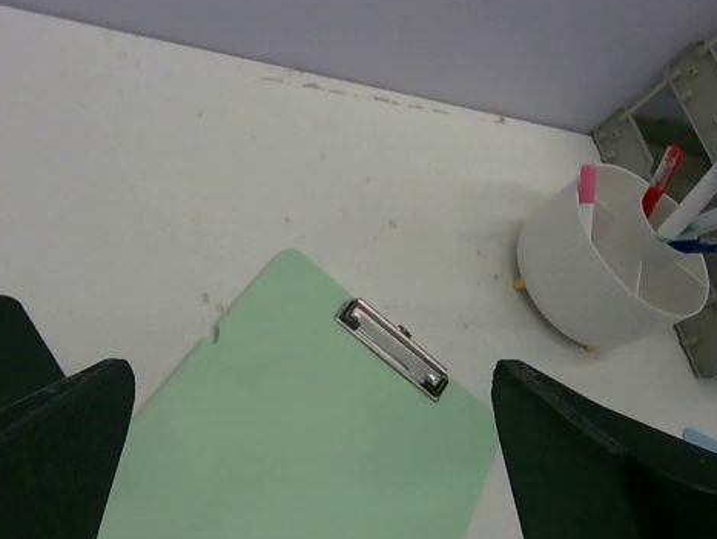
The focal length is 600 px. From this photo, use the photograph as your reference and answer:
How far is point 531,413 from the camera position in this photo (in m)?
0.12

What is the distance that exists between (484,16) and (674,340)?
1.233 feet

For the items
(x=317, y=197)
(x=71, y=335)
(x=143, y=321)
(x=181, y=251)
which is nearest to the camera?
(x=71, y=335)

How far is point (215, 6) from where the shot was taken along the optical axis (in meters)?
0.48

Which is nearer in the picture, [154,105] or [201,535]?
[201,535]

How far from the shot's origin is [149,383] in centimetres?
34.9

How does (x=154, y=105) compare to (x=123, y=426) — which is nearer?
(x=123, y=426)

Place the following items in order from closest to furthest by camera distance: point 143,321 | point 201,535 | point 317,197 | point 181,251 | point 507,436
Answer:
point 507,436 → point 201,535 → point 143,321 → point 181,251 → point 317,197

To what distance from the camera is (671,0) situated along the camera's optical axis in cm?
58.9

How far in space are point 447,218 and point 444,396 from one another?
0.17 meters

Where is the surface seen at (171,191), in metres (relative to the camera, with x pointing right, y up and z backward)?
(-0.133, 0.055, -0.425)

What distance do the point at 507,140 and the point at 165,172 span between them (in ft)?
1.26

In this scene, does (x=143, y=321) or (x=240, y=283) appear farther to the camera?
(x=240, y=283)

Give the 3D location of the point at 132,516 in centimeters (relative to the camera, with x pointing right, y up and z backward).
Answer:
(-12.1, -13.3, -30.8)

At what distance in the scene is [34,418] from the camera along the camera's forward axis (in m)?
0.10

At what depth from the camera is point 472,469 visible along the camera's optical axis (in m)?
0.43

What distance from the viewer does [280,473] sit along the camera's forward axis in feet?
1.18

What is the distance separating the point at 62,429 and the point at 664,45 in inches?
27.57

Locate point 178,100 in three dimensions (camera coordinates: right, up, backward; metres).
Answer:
(-0.141, 0.131, -0.470)

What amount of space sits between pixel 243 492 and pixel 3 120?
288mm

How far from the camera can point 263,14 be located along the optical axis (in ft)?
1.63

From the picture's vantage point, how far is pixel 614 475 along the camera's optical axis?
0.281 ft

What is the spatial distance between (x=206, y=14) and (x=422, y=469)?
15.19 inches
